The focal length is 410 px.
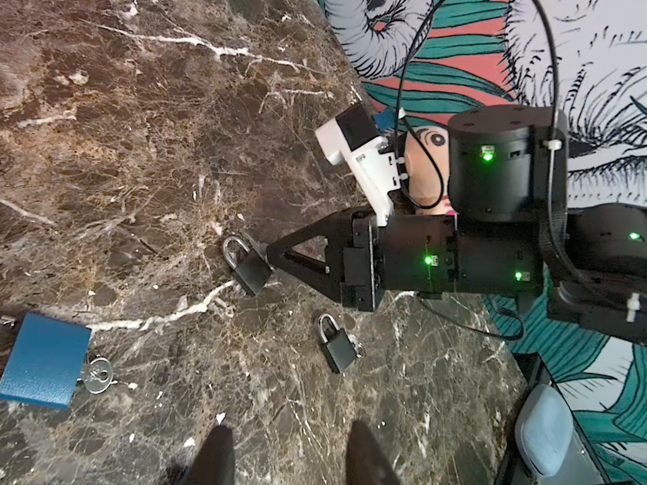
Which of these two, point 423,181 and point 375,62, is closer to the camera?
point 423,181

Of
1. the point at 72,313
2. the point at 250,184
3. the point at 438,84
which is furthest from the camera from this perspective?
the point at 438,84

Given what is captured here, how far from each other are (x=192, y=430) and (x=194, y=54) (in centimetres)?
33.9

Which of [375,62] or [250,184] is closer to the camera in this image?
[250,184]

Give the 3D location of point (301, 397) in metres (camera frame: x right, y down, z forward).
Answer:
(-0.022, 0.124, 0.369)

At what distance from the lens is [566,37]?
0.570m

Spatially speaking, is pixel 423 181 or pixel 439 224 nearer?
pixel 439 224

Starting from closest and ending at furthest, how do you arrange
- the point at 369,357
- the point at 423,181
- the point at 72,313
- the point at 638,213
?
the point at 72,313, the point at 638,213, the point at 369,357, the point at 423,181

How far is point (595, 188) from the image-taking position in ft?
1.999

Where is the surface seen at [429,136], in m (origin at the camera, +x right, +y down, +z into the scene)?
(0.138, -0.134, 0.558)

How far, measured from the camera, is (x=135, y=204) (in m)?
0.316

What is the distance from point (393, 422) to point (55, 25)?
1.524 feet

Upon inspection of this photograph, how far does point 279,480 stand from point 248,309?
0.406ft

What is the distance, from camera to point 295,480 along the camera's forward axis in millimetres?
339

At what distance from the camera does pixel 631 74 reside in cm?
54.8

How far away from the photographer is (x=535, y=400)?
2.059 feet

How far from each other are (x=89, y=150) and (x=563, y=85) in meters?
0.600

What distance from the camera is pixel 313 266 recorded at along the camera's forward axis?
354 millimetres

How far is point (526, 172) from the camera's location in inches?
10.31

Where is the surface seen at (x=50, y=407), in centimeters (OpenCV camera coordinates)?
(-15.8, 8.8, 23.2)

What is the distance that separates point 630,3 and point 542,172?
43.1cm

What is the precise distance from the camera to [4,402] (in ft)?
0.732

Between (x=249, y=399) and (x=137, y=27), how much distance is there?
0.339 metres
